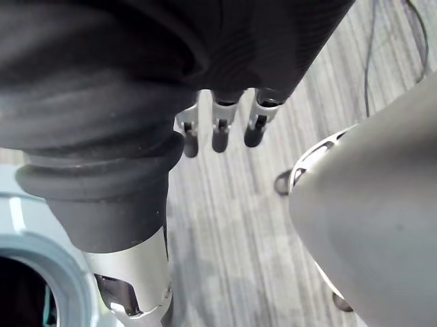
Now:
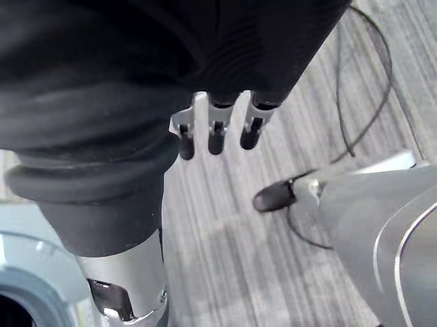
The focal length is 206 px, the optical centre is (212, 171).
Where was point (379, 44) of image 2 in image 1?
[417, 29]
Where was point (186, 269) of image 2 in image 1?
[198, 246]
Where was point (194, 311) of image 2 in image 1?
[205, 287]
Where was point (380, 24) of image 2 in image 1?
[419, 8]
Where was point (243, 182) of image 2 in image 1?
[263, 162]
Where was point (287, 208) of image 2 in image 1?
hidden
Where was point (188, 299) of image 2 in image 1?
[199, 275]
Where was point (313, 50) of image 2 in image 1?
on the gripper
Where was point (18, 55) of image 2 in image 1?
on the gripper
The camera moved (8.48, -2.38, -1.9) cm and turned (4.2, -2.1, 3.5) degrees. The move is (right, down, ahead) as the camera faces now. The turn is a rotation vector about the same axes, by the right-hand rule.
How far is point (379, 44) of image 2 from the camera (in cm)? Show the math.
In image 1: (417, 29)
Lens distortion: too large to triangulate
Estimated depth ~ 55.7 cm
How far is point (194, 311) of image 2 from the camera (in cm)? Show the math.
In image 1: (205, 287)
Lens distortion: small
Without the rotation = (205, 287) rotated by (-4.2, 2.1, -3.5) degrees = (220, 308)
Shift in x = 220 - 194 = 26 px
Pixels from centre = 220 - 212 = 8 px
Depth = (focal length * move right - pixels from centre * move ahead) / shift = (206 * 8.48 - 8 * (-1.9)) / 26 = (1746.88 - (-15.2)) / 26 = 1762.08 / 26 = 67.8 cm
